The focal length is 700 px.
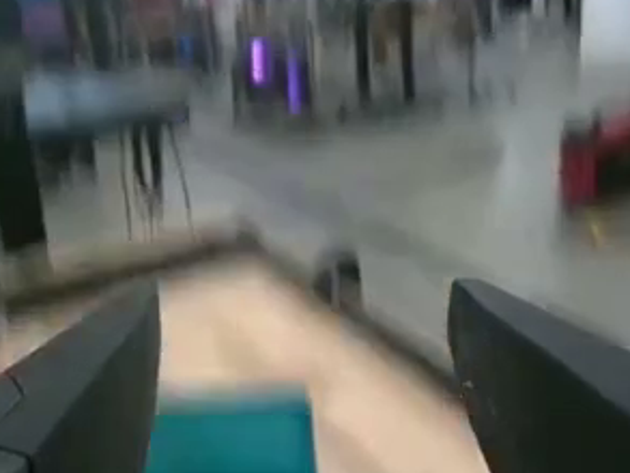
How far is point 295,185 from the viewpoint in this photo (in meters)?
4.113

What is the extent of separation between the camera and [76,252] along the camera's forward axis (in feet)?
2.879

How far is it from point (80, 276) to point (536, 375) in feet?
2.579

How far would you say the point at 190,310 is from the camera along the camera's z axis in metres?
0.752

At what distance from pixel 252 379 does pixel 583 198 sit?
10.197 ft

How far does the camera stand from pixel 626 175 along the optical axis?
137.03 inches

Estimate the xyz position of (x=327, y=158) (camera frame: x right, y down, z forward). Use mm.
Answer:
(71, -521, 4615)

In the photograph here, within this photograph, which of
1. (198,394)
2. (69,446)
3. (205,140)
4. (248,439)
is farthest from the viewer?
(205,140)

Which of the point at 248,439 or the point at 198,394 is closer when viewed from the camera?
the point at 248,439

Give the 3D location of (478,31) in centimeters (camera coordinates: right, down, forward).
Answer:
(125.6, -160.5, 549.4)

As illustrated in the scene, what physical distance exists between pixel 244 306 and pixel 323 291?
87 millimetres

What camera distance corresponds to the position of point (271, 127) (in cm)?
535.4

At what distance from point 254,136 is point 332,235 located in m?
2.046

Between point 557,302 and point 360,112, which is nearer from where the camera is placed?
point 557,302

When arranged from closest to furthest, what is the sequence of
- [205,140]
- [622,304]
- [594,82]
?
[622,304], [205,140], [594,82]

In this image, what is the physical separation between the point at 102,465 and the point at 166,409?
17.15 inches

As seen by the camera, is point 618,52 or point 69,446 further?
point 618,52

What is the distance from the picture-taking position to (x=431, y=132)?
5.061m

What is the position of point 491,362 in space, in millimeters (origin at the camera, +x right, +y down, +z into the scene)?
(23, 16, 95)

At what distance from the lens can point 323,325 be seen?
71.2 centimetres

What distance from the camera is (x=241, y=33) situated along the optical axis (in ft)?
16.479

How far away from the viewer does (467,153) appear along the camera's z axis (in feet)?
14.647

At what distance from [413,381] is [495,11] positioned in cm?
535.3
